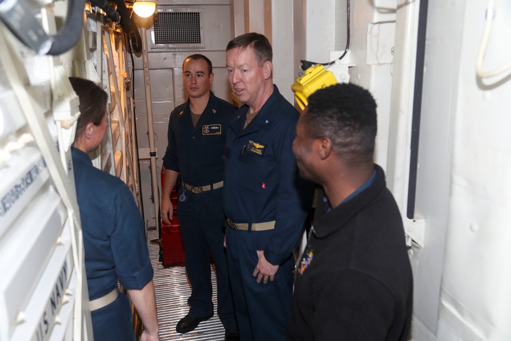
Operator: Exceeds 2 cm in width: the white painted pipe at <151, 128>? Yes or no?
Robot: Yes.
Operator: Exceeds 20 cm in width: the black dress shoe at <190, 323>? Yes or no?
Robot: No.
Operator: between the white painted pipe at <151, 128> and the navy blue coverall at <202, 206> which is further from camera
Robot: white painted pipe
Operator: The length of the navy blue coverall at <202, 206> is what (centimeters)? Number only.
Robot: 151
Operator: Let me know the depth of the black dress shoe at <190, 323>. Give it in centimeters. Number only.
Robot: 391
